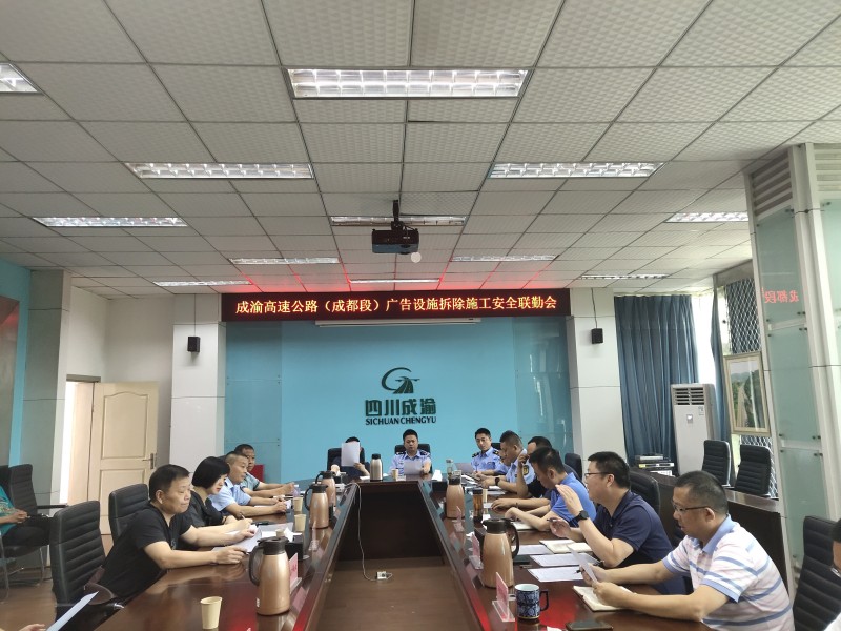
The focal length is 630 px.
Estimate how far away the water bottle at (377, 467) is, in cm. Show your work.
Edge pixels: (376, 454), (376, 481)
Physical size: about 28.1 cm
Size in pixels = 481 - 454 = 27 px
Depth = focal length * physical size / size in pixels = 630 * 28.1 / 27 = 655.7 cm
